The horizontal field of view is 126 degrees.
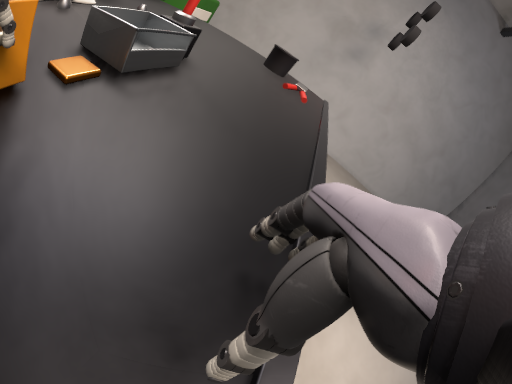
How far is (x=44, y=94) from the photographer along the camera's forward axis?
19.1 cm

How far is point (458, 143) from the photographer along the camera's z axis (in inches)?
109.59

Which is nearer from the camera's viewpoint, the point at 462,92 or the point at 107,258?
the point at 107,258

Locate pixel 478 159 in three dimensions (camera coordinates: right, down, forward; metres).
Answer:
(3.881, -0.567, 2.733)

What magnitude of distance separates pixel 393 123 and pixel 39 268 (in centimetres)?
389.3

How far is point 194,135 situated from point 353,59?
3.446m

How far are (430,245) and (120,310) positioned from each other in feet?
0.566

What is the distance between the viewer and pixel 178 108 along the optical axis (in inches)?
13.41

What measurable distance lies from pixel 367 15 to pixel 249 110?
341.3 centimetres

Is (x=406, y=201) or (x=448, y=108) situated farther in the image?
(x=406, y=201)

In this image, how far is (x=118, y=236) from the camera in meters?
0.163

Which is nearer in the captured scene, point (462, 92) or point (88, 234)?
point (88, 234)

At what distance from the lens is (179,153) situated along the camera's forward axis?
27.2 centimetres

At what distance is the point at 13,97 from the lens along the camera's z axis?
0.511 ft

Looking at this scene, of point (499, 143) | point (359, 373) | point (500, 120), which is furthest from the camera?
point (499, 143)

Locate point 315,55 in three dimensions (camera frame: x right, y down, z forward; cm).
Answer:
(87.3, -200.4, 295.3)

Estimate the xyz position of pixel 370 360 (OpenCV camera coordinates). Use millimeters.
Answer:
(830, 1221, 1241)

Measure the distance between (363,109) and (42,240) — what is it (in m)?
3.728

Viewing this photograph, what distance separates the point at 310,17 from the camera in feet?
8.767

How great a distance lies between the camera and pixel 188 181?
250mm

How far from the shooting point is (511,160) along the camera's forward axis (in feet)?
7.682

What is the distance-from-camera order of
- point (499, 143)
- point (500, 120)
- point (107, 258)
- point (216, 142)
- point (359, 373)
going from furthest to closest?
point (499, 143) > point (500, 120) > point (359, 373) > point (216, 142) > point (107, 258)

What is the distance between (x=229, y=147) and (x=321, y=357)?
135.1cm
